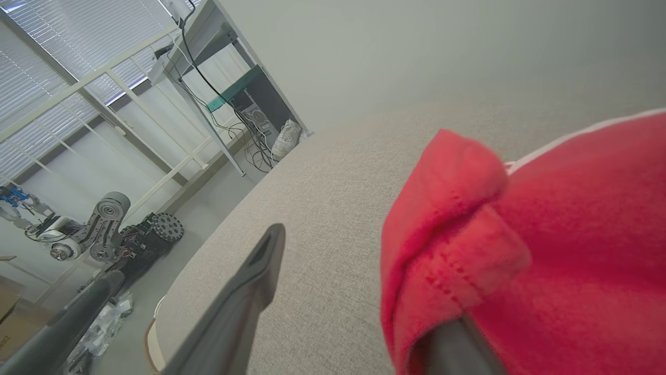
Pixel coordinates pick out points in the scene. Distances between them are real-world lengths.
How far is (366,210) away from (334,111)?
26.38 inches

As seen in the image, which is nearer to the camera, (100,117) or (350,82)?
(350,82)

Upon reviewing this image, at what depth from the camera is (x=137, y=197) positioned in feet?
6.74

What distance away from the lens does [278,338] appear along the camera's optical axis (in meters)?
0.21

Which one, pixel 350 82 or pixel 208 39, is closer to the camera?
pixel 350 82

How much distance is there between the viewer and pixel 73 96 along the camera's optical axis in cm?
169.3

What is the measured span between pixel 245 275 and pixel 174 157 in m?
2.47

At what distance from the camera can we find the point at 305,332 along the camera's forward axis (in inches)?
7.80

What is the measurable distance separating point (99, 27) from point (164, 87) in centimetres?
51.5

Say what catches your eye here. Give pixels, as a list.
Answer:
- garment (547, 234)

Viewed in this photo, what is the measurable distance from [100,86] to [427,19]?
2.29 m

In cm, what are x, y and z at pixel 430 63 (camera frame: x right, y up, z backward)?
(21.9, 32.6, -57.2)

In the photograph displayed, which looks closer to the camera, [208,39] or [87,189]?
[208,39]

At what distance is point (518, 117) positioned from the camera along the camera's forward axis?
0.23m

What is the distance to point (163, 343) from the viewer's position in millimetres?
348

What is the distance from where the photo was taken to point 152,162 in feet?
6.74

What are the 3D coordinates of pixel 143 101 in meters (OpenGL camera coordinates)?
(-1.462, 0.825, -1.932)

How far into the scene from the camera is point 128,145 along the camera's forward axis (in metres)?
1.95
